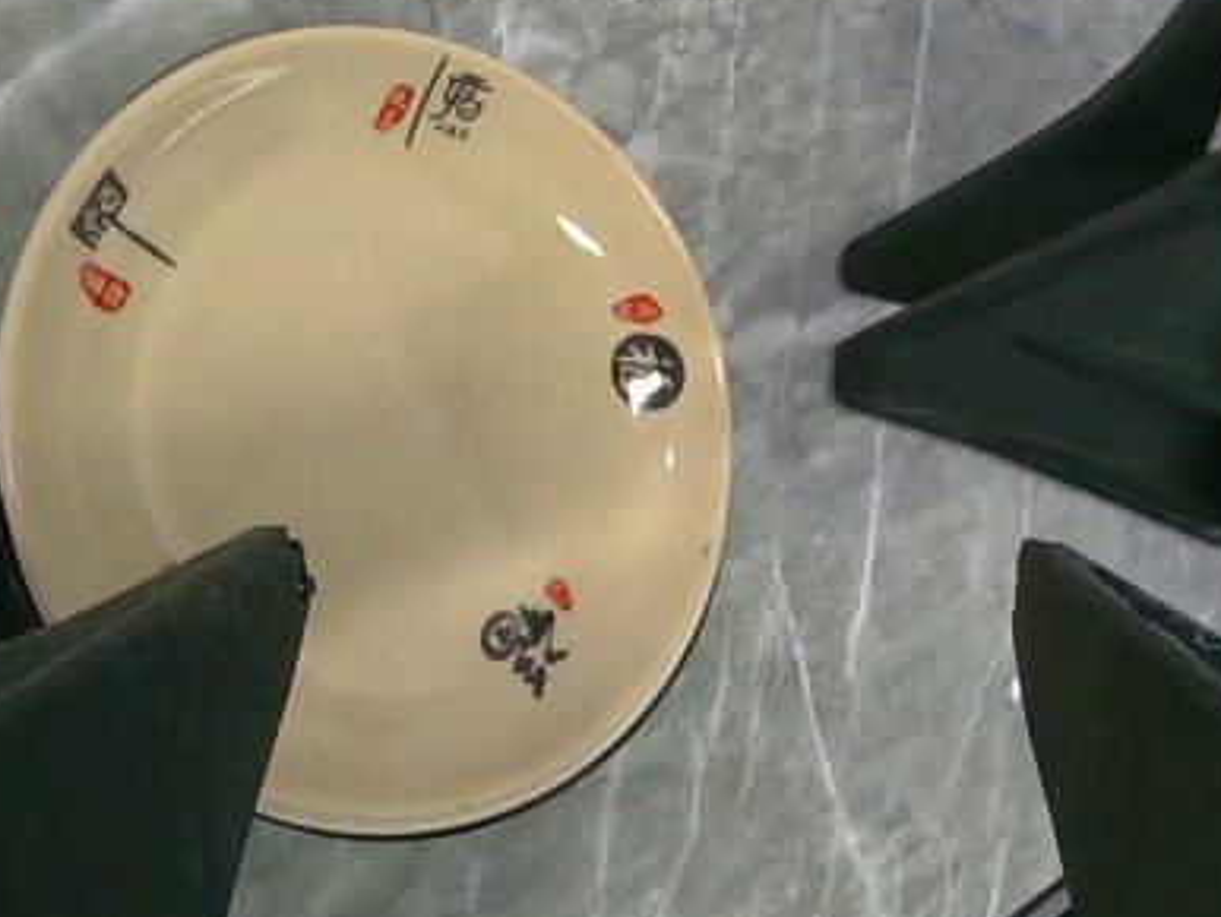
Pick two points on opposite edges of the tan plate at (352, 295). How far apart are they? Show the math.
Physical size ≈ 15.5 cm
Opposite edges: (79, 155), (666, 681)
Apparent size = √((666 - 79)² + (681 - 155)²) = 788 px
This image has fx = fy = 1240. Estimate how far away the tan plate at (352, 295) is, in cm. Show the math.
Depth = focal length · physical size / apparent size = 1240 · 15.5 / 788 = 24.4 cm
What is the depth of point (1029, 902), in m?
0.42
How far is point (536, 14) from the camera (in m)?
0.30
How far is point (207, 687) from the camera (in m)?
0.12
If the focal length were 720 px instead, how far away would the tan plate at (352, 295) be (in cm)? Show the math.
Depth = focal length · physical size / apparent size = 720 · 15.5 / 788 = 14.2 cm
